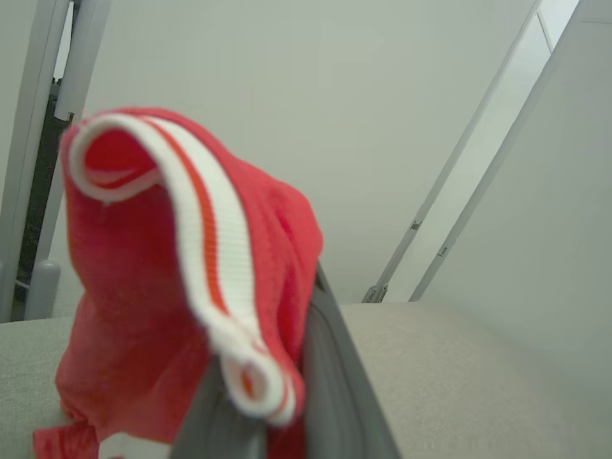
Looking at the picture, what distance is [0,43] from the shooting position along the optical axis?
0.344m

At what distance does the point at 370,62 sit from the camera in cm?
67.8

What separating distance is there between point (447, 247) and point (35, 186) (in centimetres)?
111.7

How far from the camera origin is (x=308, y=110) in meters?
0.651

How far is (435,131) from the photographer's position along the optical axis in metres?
0.938

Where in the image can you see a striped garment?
(138, 287)

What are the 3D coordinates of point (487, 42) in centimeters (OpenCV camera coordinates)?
(50.5, -52.2, 87.1)

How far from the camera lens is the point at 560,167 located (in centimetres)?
85.0

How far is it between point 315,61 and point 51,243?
576mm

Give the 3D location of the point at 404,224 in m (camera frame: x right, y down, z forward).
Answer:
(0.341, -0.016, 1.106)

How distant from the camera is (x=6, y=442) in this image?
18.2 centimetres

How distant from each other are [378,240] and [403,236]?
0.131m

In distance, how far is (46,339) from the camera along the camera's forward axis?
0.894 ft

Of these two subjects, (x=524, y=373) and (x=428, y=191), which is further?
(x=428, y=191)

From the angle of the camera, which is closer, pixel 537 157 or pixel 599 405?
pixel 599 405

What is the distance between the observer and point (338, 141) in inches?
29.15

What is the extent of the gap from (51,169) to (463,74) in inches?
39.32

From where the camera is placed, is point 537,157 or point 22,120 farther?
point 537,157
